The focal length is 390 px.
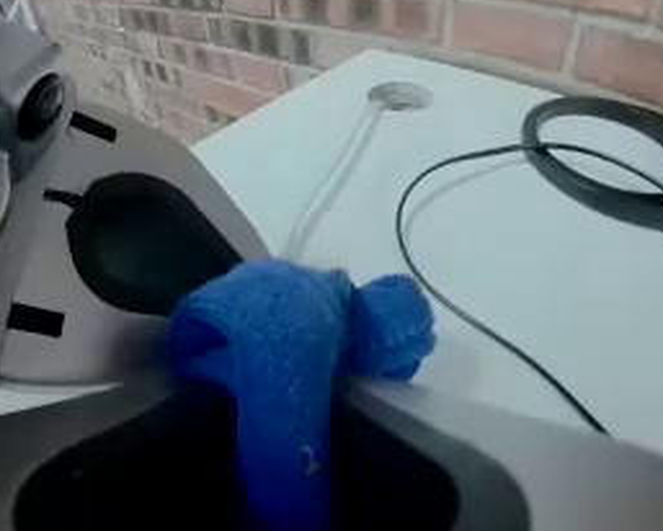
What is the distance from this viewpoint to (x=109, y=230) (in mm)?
110

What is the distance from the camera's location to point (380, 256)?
0.207m

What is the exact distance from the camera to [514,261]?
0.200 metres

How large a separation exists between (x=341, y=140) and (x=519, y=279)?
159 millimetres

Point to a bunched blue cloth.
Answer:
[274, 364]

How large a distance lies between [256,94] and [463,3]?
38.1 centimetres

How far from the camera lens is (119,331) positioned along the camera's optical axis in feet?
0.312

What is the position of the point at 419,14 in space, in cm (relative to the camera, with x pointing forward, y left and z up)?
(34.0, -9.7, 25.0)

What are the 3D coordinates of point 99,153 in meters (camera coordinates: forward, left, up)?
(0.102, 0.071, 0.032)

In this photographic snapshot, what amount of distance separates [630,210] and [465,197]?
0.333 ft

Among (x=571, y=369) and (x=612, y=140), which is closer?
(x=571, y=369)

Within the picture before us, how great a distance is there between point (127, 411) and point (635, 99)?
401 millimetres

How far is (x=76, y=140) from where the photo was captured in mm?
97

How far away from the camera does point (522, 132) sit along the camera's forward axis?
0.264 metres

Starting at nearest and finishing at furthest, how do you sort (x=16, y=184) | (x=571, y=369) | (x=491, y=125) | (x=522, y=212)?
1. (x=16, y=184)
2. (x=571, y=369)
3. (x=522, y=212)
4. (x=491, y=125)

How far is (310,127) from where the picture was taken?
294mm

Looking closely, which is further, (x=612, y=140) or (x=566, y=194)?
(x=612, y=140)

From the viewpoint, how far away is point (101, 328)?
0.091 metres
